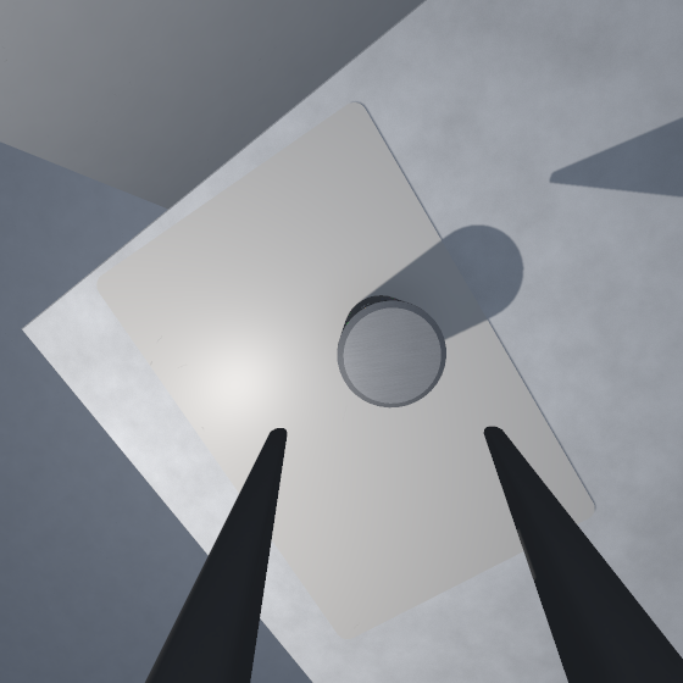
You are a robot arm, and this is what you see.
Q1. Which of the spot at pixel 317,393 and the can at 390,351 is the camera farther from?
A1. In this photo, of the spot at pixel 317,393 and the can at 390,351, the more distant one is the spot at pixel 317,393.

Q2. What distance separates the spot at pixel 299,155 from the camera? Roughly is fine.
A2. The distance from the camera to the spot at pixel 299,155 is 33 centimetres.

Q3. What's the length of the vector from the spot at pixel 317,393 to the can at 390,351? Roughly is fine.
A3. Going straight from the spot at pixel 317,393 to the can at 390,351 covers 15 centimetres.

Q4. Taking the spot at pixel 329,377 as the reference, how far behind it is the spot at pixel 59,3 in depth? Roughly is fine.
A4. The front-to-back separation from the spot at pixel 329,377 back to the spot at pixel 59,3 is 8 centimetres.

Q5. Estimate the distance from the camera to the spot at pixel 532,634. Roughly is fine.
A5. Seen from the camera, the spot at pixel 532,634 lies at a depth of 39 centimetres.

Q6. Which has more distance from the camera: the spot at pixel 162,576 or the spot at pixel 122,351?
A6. In terms of distance to the camera, between the spot at pixel 122,351 and the spot at pixel 162,576 the larger belongs to the spot at pixel 162,576.

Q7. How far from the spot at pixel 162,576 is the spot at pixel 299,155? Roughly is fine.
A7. The spot at pixel 162,576 lies at a distance from the spot at pixel 299,155 of about 140 centimetres.

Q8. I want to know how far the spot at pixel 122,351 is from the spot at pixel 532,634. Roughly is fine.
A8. The distance of the spot at pixel 122,351 from the spot at pixel 532,634 is about 50 centimetres.

